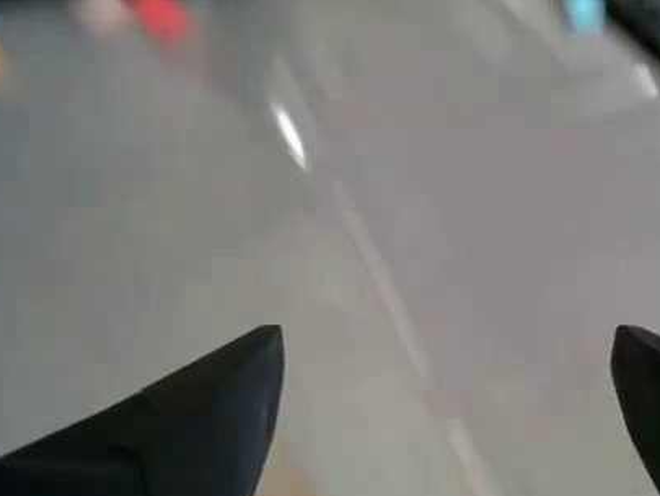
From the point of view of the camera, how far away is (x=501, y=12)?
0.542 m

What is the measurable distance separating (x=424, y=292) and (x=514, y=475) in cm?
11.9

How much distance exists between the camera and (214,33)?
52.5cm

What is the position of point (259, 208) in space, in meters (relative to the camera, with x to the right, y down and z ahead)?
(-0.048, -0.028, 0.382)

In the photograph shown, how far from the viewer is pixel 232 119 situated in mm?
444

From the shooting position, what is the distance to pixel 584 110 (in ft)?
1.443

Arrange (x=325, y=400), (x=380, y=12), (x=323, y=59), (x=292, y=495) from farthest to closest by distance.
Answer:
(x=380, y=12) > (x=323, y=59) > (x=325, y=400) > (x=292, y=495)

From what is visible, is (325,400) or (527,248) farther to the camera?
(527,248)

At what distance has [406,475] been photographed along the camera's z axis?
264mm

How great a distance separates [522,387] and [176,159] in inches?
11.64

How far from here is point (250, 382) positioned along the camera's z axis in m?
0.090

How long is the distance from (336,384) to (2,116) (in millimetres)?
354

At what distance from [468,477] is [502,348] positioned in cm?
7.9

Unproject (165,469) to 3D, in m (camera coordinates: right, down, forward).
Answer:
(-0.019, 0.026, 0.065)

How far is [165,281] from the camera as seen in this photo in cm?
34.7

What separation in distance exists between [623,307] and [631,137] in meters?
0.175

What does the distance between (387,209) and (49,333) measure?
0.223 metres

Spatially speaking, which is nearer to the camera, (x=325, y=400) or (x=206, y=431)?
(x=206, y=431)

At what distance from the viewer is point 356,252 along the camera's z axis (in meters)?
0.354

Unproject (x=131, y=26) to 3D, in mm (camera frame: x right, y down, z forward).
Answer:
(-188, -211, 536)

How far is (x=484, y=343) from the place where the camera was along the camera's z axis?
30.7cm

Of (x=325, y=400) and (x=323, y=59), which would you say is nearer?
(x=325, y=400)

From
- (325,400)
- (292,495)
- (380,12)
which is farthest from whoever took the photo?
(380,12)
